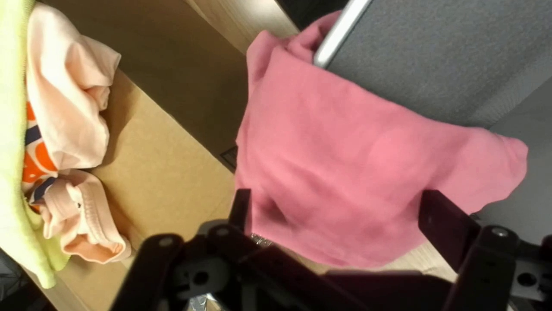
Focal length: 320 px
Q: What's the depth to point (192, 153) in cm?
A: 29.4 cm
Q: What distance is point (303, 98) from the camera at in cm?
A: 13.8 cm
Q: Compare the depth of point (437, 185) and point (43, 42); which is closer to the camera?
A: point (437, 185)
Q: Give me the range from the camera to point (346, 264). Give it in cm.
A: 16.8 cm
Q: hey which is further back, point (530, 257) or point (262, 155)
A: point (262, 155)
Q: Work out how far point (530, 257) is from point (262, 155). Give it in cm.
A: 11.2 cm
